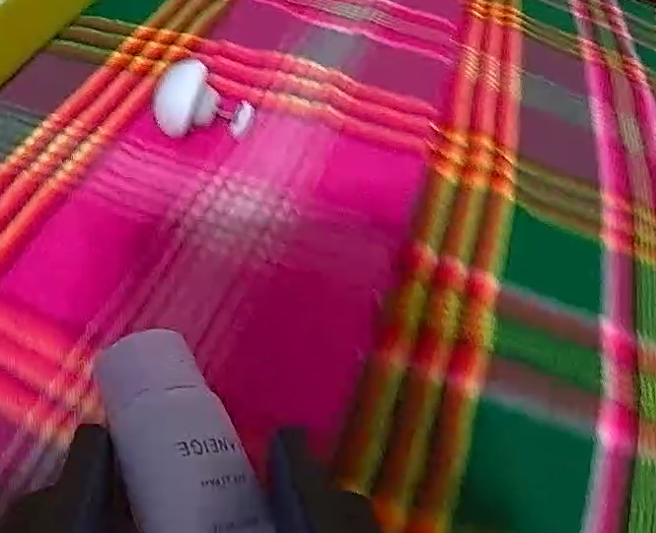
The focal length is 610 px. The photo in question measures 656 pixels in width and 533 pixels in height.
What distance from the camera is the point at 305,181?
18.8cm

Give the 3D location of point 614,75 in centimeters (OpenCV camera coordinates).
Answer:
(15.2, -9.6, 27.8)

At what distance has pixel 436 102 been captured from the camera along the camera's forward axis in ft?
0.75

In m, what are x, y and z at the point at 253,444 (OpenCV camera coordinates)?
(-0.016, 0.041, 0.133)

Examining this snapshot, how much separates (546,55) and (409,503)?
23.1 cm

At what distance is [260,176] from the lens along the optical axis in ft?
0.61

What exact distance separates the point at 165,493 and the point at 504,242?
13.0cm

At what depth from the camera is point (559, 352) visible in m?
0.16

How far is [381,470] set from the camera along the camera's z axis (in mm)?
134

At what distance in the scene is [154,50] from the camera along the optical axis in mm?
225

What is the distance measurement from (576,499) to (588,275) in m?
0.07

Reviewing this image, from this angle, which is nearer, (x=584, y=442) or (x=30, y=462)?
(x=30, y=462)

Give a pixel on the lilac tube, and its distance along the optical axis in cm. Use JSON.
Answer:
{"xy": [197, 499], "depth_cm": 10.1}

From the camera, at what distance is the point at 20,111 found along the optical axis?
0.19 metres

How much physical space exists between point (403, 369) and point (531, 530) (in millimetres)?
52

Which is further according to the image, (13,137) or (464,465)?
(13,137)

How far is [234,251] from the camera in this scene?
16.7 cm

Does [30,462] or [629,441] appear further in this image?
[629,441]
